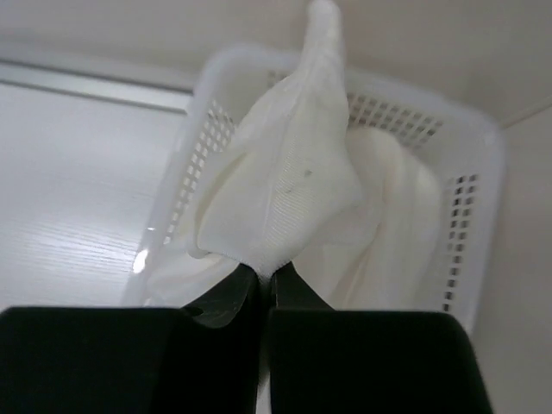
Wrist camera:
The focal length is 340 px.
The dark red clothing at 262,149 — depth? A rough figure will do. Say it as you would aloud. can't see any dark red clothing
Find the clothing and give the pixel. 280,185
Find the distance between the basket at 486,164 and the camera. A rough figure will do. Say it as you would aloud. thirty-two centimetres
